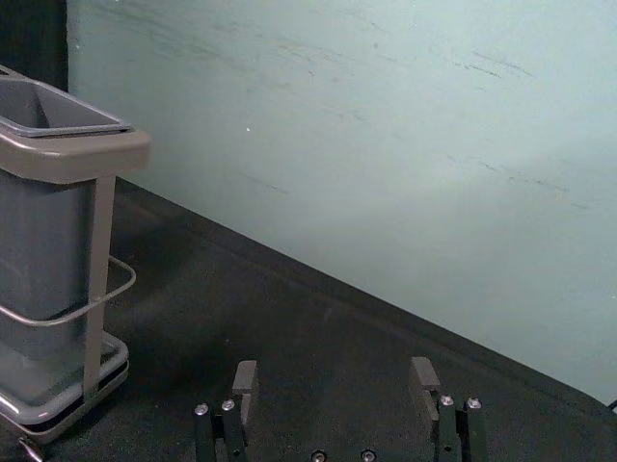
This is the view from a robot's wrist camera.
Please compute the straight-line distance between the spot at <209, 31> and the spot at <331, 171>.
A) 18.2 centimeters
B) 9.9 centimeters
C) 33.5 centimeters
C
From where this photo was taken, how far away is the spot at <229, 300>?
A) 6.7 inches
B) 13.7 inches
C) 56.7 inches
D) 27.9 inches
B
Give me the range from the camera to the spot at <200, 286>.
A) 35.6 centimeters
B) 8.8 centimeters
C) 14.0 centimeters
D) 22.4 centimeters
A
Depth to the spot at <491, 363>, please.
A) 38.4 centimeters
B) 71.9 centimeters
A
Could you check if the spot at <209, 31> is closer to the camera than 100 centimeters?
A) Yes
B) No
A
